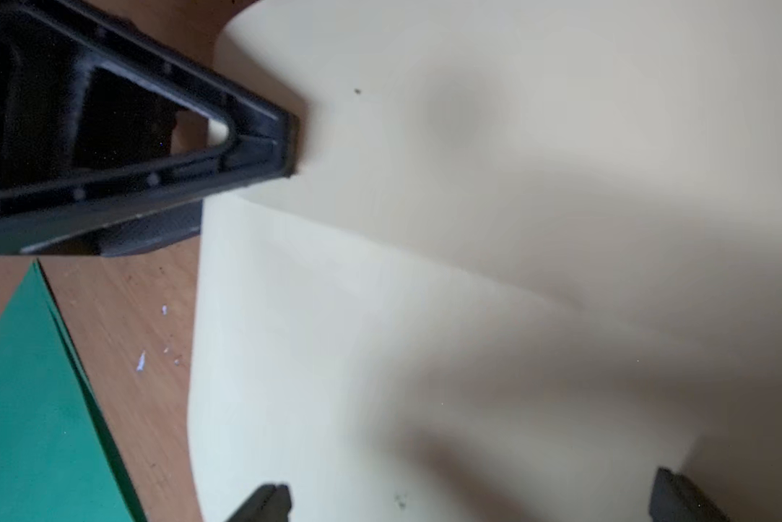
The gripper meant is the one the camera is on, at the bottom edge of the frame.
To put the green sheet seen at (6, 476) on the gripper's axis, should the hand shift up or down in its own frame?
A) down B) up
A
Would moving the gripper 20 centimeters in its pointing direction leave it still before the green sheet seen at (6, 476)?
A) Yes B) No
B
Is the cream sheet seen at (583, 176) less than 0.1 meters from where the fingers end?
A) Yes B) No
A
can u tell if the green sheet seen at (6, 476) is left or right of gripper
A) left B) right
A
